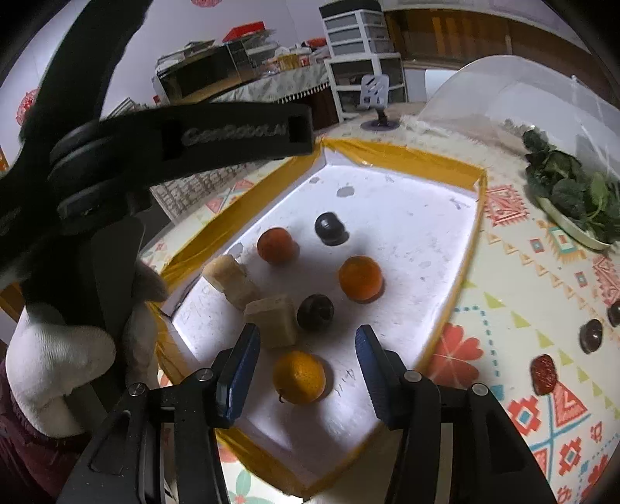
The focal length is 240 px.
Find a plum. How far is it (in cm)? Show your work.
Position in the image: (315, 311)
Edges: (300, 328), (329, 299)
Size in the image = sqrt((329 - 300)^2 + (328 - 299)^2) = 41 px
Actual size ≈ 2.9 cm
Depth = focal length * actual size / size in the image = 240 * 2.9 / 41 = 17.0 cm
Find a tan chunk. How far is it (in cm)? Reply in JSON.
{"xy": [273, 318], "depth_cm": 15.3}
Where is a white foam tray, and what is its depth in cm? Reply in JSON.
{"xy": [411, 217], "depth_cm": 22.4}
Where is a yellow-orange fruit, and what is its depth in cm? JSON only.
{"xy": [299, 377], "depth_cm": 12.7}
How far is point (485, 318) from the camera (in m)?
0.142
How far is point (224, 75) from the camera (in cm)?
89.1
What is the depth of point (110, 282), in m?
0.066
